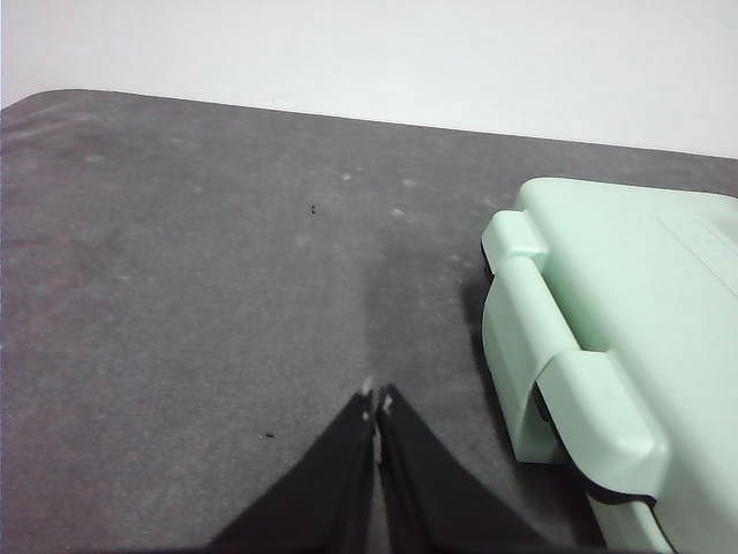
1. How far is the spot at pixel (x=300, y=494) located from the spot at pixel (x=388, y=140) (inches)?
23.2 in
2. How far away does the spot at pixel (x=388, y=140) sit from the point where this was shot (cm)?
63.2 cm
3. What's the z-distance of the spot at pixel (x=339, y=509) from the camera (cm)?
7.3 cm
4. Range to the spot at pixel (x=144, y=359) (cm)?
28.3 cm
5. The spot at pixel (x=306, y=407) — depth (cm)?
26.8 cm
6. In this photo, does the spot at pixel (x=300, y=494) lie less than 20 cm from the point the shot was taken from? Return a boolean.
true
